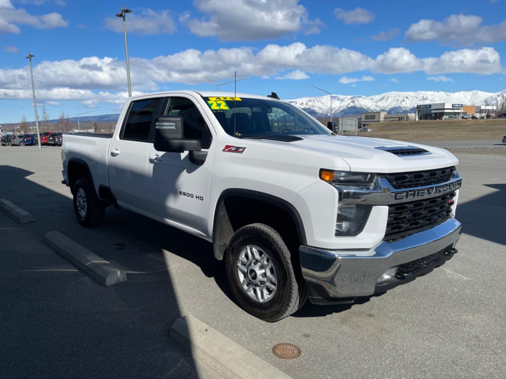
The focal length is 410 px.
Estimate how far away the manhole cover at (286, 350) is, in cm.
313.7
